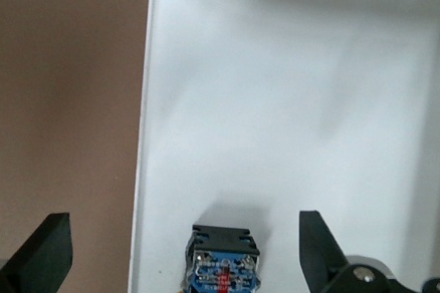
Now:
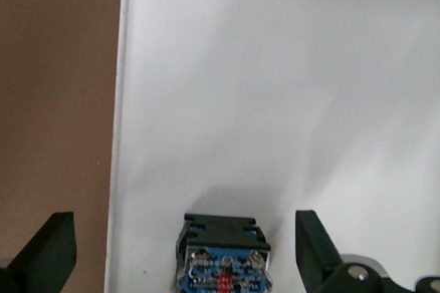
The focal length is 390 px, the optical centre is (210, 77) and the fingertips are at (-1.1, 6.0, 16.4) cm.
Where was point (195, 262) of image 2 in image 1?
[201, 263]
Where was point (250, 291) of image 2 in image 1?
[243, 286]
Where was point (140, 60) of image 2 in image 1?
[158, 103]
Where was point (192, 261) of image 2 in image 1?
[198, 262]
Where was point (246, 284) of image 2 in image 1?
[240, 281]
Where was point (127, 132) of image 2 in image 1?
[147, 160]
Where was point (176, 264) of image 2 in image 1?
[185, 265]
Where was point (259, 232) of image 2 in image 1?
[252, 240]
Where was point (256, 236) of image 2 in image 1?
[249, 243]
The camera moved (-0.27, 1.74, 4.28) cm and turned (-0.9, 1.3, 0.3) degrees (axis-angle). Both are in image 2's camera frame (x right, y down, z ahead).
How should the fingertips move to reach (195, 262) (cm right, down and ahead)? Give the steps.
Same point in image 1: (201, 263)
Lens distortion: small
Without the rotation = (201, 263) rotated by (0.9, -1.3, -0.3) degrees = (193, 256)
Shift in y = 256 - 262 = -6 px, too small to triangulate
Depth ≈ 14.7 cm
Right of the camera = (x - centre x) × depth / focal length = (195 - 210) × 14.7 / 390 = -0.6 cm
Down from the camera = (y - centre y) × depth / focal length = (262 - 77) × 14.7 / 390 = 7.0 cm
From the fingertips = (right, down, depth) - fingertips = (-0.6, 7.0, 14.7) - (-1.1, 6.0, 16.4) = (0.5, 1.0, -1.7) cm
Between the fingers? yes
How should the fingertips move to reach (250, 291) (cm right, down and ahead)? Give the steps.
Same point in image 1: (243, 286)
Lens distortion: small
Without the rotation = (243, 286) rotated by (0.9, -1.3, -0.3) degrees = (235, 278)
Shift in x = 235 - 250 = -15 px
Pixels from centre = 235 - 210 = 25 px
Depth = (focal length × move right - pixels from centre × move ahead) / shift = (390 × (-0.27) - 25 × 4.28) / (-15) = (-105.3 - 107) / (-15) = -212.3 / (-15) = 14.2 cm
Right of the camera = (x - centre x) × depth / focal length = (250 - 210) × 14.2 / 390 = 1.5 cm
Down from the camera = (y - centre y) × depth / focal length = (291 - 77) × 14.2 / 390 = 7.8 cm
From the fingertips = (right, down, depth) - fingertips = (1.5, 7.8, 14.2) - (-1.1, 6.0, 16.4) = (2.6, 1.8, -2.2) cm
Between the fingers? maybe
